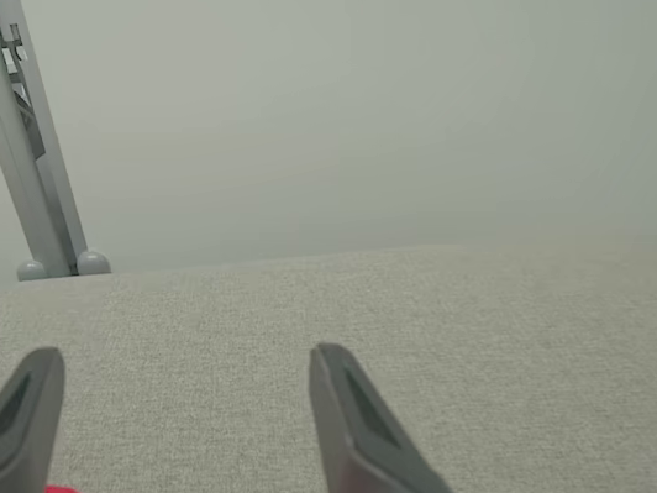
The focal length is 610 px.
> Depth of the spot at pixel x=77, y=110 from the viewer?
60.0 cm.
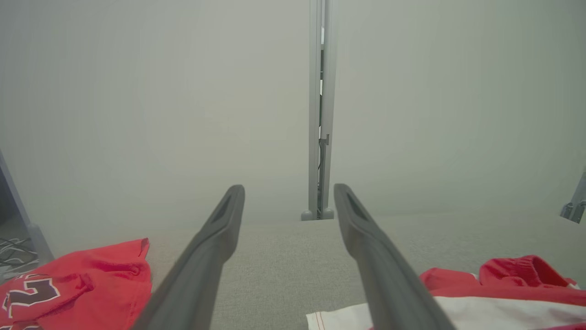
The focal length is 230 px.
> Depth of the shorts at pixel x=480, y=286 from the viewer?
22.5 cm.
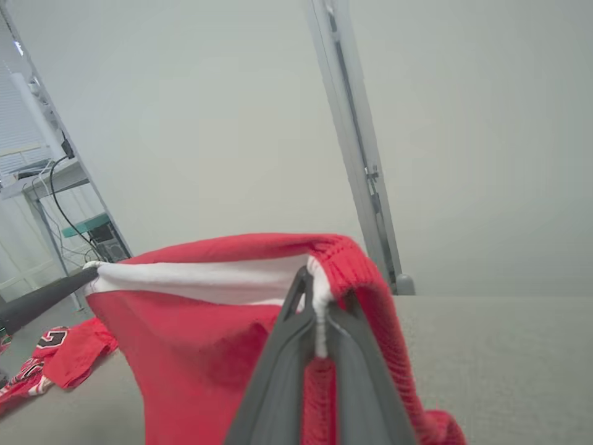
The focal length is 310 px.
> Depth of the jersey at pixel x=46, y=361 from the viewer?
49.0 cm.
